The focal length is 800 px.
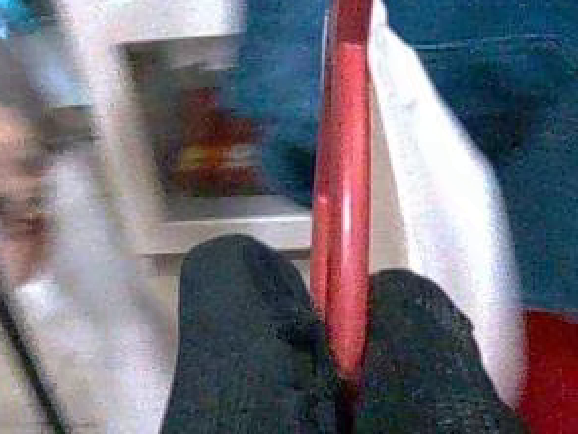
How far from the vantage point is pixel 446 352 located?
0.231ft

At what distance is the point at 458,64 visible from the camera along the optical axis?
41.4 cm

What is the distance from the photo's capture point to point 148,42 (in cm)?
98.9

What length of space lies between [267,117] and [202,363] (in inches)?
15.60

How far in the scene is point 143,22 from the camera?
97.4cm

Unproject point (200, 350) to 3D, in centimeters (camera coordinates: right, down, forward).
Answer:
(-0.8, 1.2, 7.3)

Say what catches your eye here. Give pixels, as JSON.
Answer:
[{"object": "thin red plastic hanger", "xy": [356, 70]}]

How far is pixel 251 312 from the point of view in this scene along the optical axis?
7.6 cm

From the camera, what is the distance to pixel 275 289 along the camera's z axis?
82mm

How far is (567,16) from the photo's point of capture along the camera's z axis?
377 millimetres

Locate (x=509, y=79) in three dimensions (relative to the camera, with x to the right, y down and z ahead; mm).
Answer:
(114, -71, 415)

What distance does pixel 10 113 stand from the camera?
0.360m
